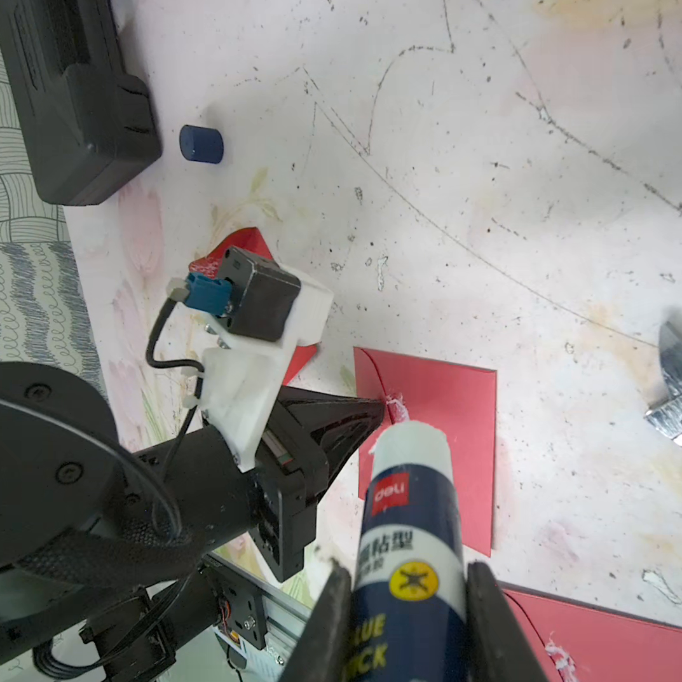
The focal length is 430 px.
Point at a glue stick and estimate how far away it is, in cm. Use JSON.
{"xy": [406, 665], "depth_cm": 6.8}
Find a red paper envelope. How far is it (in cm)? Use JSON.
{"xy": [622, 665], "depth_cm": 22.5}
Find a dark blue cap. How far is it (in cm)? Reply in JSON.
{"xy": [199, 138], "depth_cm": 33.8}
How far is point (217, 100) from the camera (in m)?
0.346
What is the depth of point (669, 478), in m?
0.195
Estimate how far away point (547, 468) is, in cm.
23.1
